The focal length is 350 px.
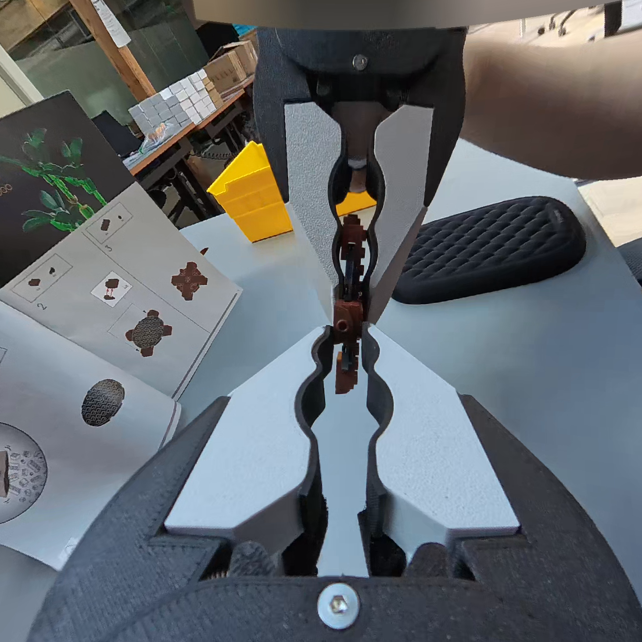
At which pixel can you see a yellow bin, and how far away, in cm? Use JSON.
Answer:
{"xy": [247, 198], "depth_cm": 58.0}

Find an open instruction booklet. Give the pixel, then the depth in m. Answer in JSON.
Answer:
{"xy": [111, 303], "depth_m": 0.393}

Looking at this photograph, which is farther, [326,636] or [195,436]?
[195,436]

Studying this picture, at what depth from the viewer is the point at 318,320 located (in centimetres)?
39.8

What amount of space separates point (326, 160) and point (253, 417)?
123 millimetres

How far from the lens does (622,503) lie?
16.3cm

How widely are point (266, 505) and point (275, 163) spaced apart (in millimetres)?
146

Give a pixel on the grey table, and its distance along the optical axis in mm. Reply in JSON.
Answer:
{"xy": [521, 394], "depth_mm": 232}

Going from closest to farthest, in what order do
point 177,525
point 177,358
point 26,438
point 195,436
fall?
point 177,525
point 195,436
point 26,438
point 177,358

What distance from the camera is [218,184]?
603mm

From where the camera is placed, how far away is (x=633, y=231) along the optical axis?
4.284 feet

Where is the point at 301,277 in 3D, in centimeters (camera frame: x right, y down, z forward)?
(-2.4, -5.6, 48.5)

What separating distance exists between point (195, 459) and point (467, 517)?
0.057 metres

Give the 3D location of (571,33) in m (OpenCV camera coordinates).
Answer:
(2.164, -2.445, 3.152)

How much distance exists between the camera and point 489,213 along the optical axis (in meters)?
0.374

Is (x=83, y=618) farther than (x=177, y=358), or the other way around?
(x=177, y=358)

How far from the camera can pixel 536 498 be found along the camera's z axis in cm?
6.2

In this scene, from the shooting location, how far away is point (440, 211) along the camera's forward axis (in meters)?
0.457

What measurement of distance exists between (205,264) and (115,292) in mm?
125

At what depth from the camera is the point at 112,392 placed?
12.97 inches
